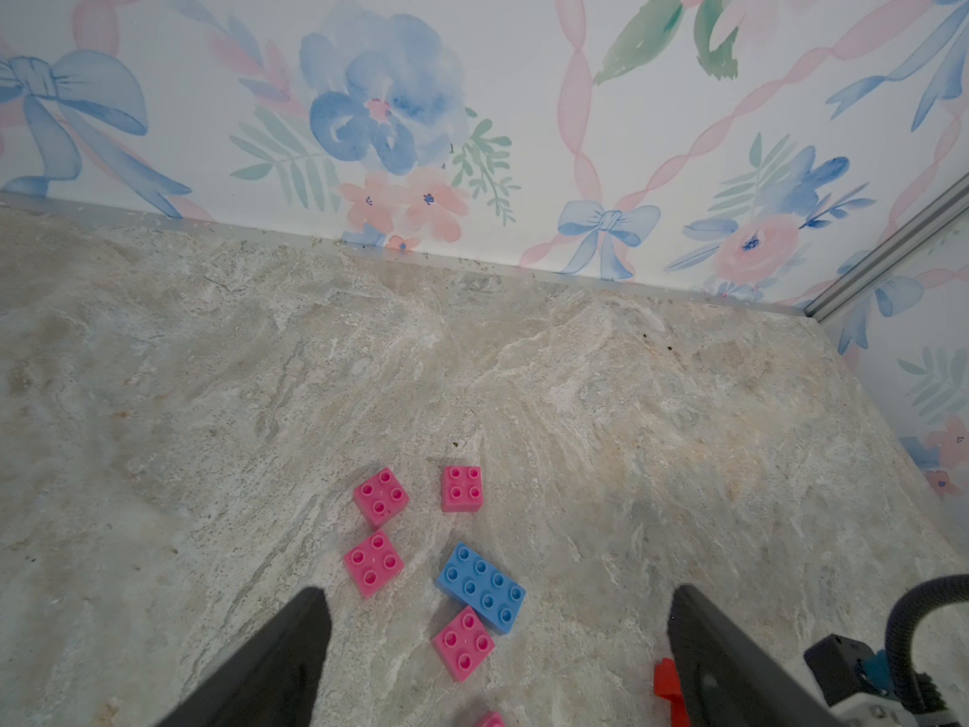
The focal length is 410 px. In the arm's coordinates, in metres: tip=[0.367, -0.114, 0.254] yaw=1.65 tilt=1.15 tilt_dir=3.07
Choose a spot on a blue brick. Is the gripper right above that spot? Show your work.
Blue brick: pixel (482, 586)
Where the gripper would land: (393, 670)
Gap right in the image ≈ 0.056 m
Gap up in the image ≈ 0.048 m
Image right, in the arm's axes = (cos(yaw), sin(yaw)) = (cos(1.65), sin(1.65)) = (-0.079, 0.997)
Image up, in the arm's axes = (-sin(yaw), cos(yaw)) = (-0.997, -0.079)
Move = gap right × image right + gap up × image up = 0.056 × (-0.079, 0.997) + 0.048 × (-0.997, -0.079) = (-0.052, 0.052) m
Target = tip + move = (0.367, -0.114) + (-0.052, 0.052) = (0.315, -0.062) m
Length of the move = √((-0.052)² + 0.052²) = 0.074 m
Lined up (within 0.02 m)? 0.074 ≥ 0.02, so no
